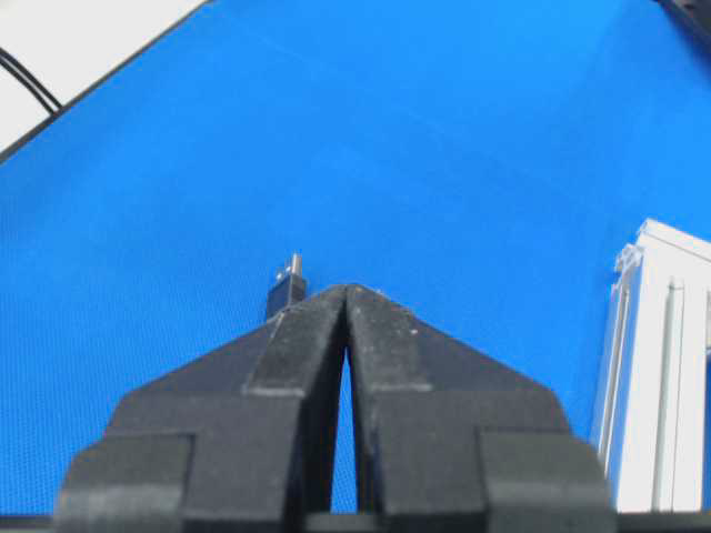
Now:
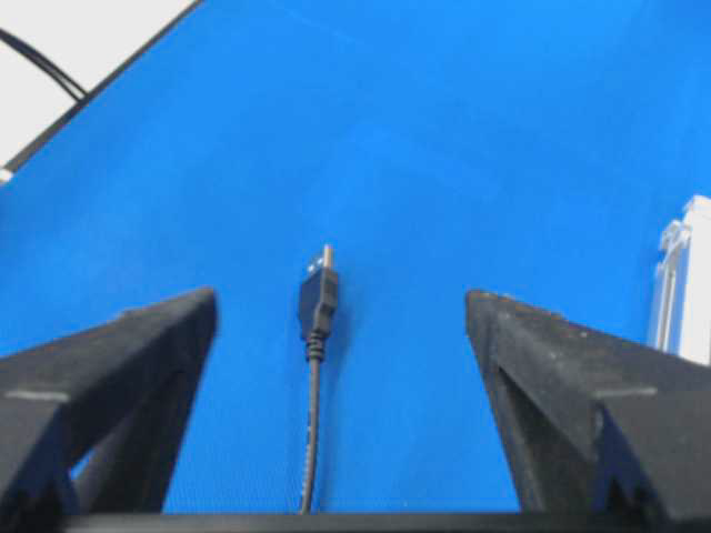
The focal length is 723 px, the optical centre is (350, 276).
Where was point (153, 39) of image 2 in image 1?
[130, 57]
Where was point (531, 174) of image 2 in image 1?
[493, 198]
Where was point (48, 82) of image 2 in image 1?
[24, 92]
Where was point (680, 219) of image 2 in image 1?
[633, 241]
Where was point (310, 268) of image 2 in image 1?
[278, 275]
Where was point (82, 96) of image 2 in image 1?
[57, 108]
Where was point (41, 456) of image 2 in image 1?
on the gripper
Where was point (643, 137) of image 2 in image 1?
[600, 167]
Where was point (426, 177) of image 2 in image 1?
[392, 196]
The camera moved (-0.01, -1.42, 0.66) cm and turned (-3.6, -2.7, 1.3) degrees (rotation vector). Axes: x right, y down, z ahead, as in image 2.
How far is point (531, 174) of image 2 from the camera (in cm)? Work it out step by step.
In image 1: (493, 198)
Lens distortion: small
Without the rotation = (493, 198) rotated by (3.6, 2.7, -1.3) degrees = (528, 147)
Parallax in y = 147 − 174 = -27 px
Pixels from centre = 147 − 276 = -129 px
Depth = (focal length × move down − pixels from centre × move ahead) ÷ parallax = (723 × (-1.42) − (-129) × 0.66) ÷ (-27) = (-1026.66 − (-85.14)) ÷ (-27) = -941.52 ÷ (-27) = 34.9 cm
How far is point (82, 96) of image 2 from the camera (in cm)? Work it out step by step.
In image 1: (57, 108)
Lens distortion: small
Without the rotation = (57, 108) rotated by (3.6, 2.7, -1.3) degrees = (87, 69)
Parallax in y = 69 − 96 = -27 px
Pixels from centre = 69 − 276 = -207 px
Depth = (focal length × move down − pixels from centre × move ahead) ÷ parallax = (723 × (-1.42) − (-207) × 0.66) ÷ (-27) = (-1026.66 − (-136.62)) ÷ (-27) = -890.04 ÷ (-27) = 33.0 cm
